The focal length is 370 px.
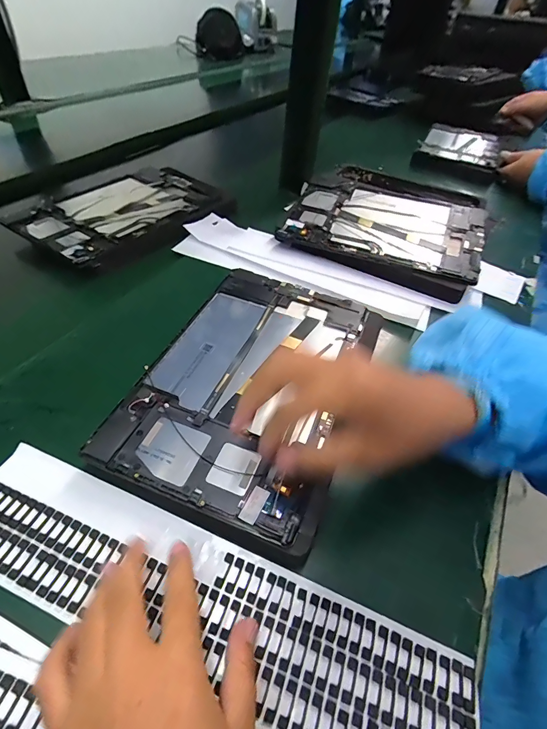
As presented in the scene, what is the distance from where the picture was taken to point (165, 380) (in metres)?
0.284

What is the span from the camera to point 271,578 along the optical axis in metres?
0.222

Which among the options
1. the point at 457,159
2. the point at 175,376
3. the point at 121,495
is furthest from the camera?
the point at 457,159

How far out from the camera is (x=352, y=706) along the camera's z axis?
0.186 metres

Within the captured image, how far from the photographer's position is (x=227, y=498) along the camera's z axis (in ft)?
0.750

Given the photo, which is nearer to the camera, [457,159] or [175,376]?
[175,376]

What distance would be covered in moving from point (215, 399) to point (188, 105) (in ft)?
4.952

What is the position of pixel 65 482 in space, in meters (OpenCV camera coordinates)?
(-0.141, 0.080, 0.249)

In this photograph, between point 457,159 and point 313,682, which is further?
point 457,159

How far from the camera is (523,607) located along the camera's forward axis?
0.248 meters

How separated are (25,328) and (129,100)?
4.201 ft

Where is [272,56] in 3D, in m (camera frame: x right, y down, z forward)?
(-0.005, -1.249, 1.481)

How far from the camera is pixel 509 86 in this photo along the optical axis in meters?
1.054

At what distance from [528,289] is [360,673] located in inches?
18.07

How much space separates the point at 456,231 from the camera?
1.506ft

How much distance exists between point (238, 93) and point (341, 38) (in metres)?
1.079

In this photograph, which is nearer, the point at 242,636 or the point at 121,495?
the point at 242,636

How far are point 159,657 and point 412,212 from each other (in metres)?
0.507

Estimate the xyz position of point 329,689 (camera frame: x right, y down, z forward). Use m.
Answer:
(0.029, 0.169, 0.190)

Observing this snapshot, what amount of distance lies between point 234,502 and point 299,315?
18.8cm

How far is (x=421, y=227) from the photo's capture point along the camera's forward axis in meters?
0.469

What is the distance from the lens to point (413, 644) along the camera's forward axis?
0.206m

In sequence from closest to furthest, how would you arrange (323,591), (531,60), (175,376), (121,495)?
(323,591)
(121,495)
(175,376)
(531,60)
